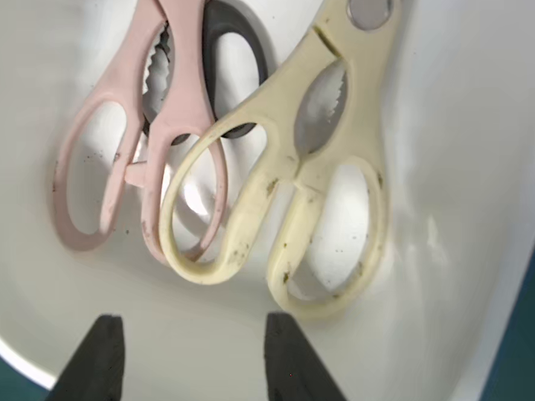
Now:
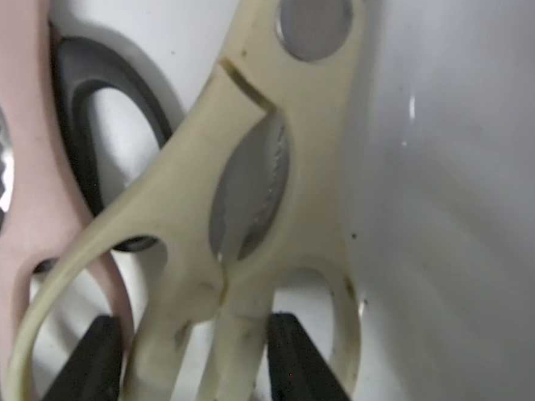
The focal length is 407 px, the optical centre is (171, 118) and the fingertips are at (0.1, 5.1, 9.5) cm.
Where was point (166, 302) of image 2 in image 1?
[264, 164]
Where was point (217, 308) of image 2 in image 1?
[294, 178]
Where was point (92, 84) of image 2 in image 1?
[224, 28]
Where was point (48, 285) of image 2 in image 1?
[190, 145]
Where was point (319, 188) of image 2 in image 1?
[365, 110]
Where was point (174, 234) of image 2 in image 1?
[275, 121]
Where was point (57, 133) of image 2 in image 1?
[200, 56]
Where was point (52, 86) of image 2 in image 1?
[202, 27]
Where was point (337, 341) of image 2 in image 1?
[370, 219]
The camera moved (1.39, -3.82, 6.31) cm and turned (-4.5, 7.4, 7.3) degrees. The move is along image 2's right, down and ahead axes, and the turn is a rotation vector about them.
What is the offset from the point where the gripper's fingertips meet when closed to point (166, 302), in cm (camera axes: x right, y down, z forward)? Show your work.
In image 1: (264, 164)
Lens distortion: small
Corrected for the turn = (264, 164) rotated by (4.5, -7.4, -7.3) degrees = (213, 123)
Parallax in y = 123 - 302 = -179 px
Pixels from centre = 123 - 118 = 5 px
Depth = (focal length × move down - pixels from centre × move ahead) / parallax = (407 × (-3.82) - 5 × 6.31) / (-179) = (-1554.74 - 31.55) / (-179) = -1586.29 / (-179) = 8.9 cm
Right of the camera ≈ -0.1 cm
Down from the camera ≈ 3.7 cm
Offset = (right, down, depth) - fingertips = (-0.1, 3.7, 8.9) - (0.1, 5.1, 9.5) = (-0.2, -1.4, -0.6) cm
Is that point where the fingertips would close? maybe
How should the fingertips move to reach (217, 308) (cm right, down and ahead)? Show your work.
In image 1: (294, 178)
Lens distortion: small
Corrected for the turn = (294, 178) rotated by (4.5, -7.4, -7.3) degrees = (242, 132)
Parallax in y = 132 - 308 = -176 px
Pixels from centre = 132 - 118 = 14 px
Depth = (focal length × move down - pixels from centre × move ahead) / parallax = (407 × (-3.82) - 14 × 6.31) / (-176) = (-1554.74 - 88.34) / (-176) = -1643.08 / (-176) = 9.3 cm
Right of the camera ≈ 1.0 cm
Down from the camera ≈ 4.1 cm
Offset = (right, down, depth) - fingertips = (1.0, 4.1, 9.3) - (0.1, 5.1, 9.5) = (0.9, -1.0, -0.2) cm
Is that point where the fingertips would close? yes
